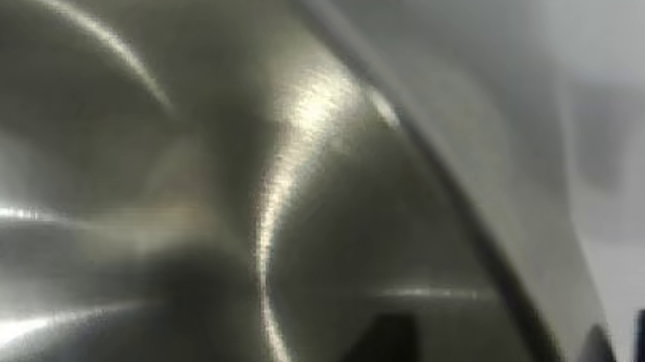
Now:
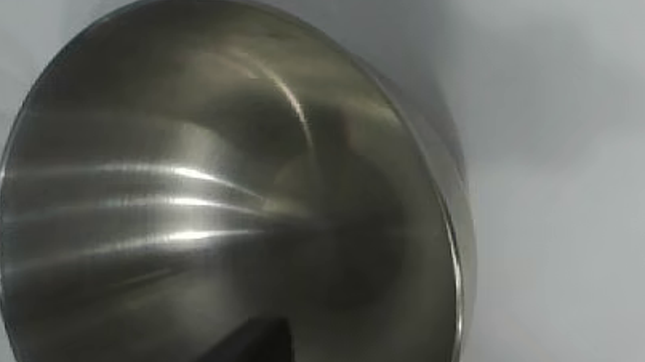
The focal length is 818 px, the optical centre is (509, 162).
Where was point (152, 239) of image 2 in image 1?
out of view
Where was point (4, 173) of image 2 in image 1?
out of view
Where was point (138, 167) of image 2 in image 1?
out of view
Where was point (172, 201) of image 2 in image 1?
out of view
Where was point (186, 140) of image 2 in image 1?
out of view
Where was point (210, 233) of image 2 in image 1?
out of view
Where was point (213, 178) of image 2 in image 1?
out of view
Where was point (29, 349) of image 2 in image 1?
out of view
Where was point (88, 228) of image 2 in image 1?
out of view
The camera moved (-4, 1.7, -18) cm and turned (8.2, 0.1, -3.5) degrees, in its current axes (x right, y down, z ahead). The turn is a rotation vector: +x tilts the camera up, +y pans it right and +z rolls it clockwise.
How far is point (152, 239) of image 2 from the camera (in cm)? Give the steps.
Same point in image 1: out of view, so can't triangulate
Depth ≈ 37.3 cm
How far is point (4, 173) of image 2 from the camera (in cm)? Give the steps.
Same point in image 1: out of view, so can't triangulate
Depth ≈ 32.5 cm
